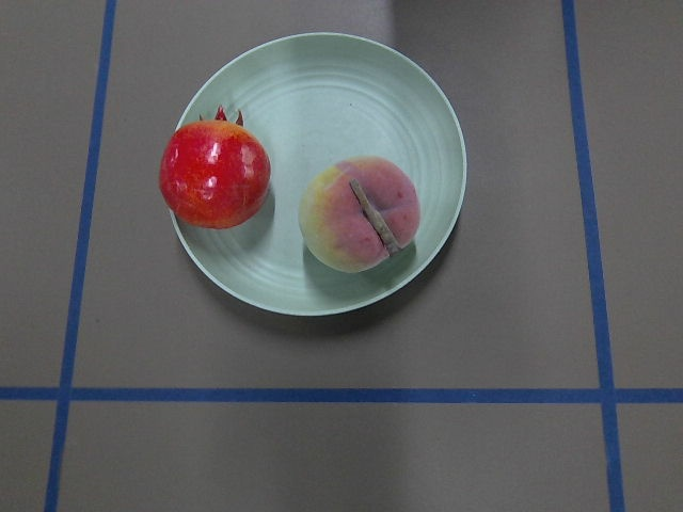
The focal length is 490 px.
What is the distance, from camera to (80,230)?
0.408 m

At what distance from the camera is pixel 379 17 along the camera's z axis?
42.6cm

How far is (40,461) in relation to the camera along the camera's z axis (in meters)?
0.373

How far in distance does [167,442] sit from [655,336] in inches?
14.52

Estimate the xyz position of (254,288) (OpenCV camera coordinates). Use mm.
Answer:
(-65, 25, 365)

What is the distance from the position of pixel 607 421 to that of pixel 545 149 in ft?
0.683

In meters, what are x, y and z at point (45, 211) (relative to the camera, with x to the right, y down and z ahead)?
(-0.250, -0.036, 0.415)

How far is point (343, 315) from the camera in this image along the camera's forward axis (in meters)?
0.378

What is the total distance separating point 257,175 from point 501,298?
0.661 ft

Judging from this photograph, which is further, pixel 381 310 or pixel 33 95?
pixel 33 95

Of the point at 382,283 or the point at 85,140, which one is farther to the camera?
the point at 85,140

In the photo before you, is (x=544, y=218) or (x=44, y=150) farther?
(x=44, y=150)

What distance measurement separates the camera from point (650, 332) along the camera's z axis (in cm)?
35.8

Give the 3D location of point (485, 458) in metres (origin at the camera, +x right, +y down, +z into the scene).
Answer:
(0.102, 0.145, 0.350)

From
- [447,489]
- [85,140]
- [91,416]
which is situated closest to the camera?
[447,489]

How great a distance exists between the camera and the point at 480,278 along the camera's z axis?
375mm

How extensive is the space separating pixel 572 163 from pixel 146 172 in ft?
1.138

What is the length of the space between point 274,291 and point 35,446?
221 millimetres

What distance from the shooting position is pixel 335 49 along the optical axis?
40.1cm

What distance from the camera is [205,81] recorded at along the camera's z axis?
1.401ft

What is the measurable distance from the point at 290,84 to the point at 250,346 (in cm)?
21.5

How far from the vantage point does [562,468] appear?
0.345m

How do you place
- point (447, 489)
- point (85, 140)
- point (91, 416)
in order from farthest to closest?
point (85, 140) → point (91, 416) → point (447, 489)
